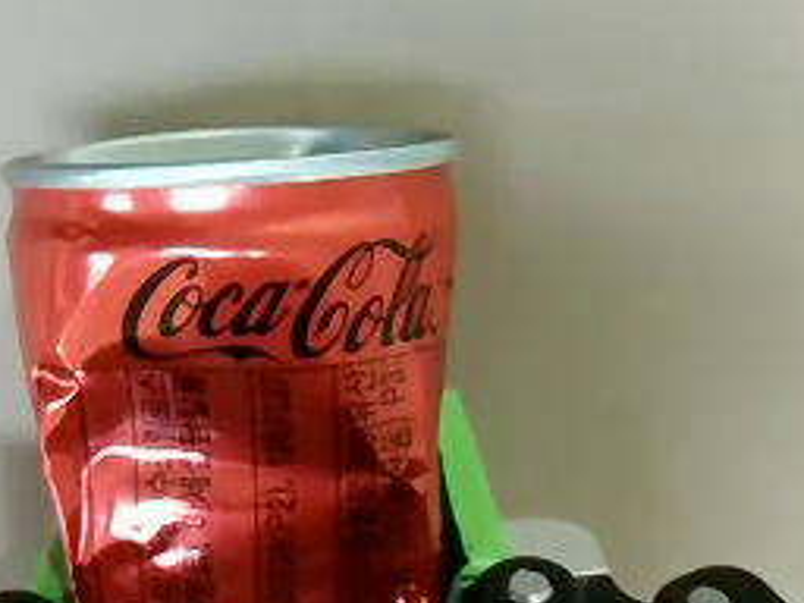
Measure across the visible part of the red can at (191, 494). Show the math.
Real size ≈ 3.8 cm
Edge pixels: (55, 500), (438, 484)
Size in the image = √((438 − 55)² + (500 − 484)²) = 383 px
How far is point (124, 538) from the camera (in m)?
0.108
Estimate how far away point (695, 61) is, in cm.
14.5
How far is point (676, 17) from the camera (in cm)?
14.5
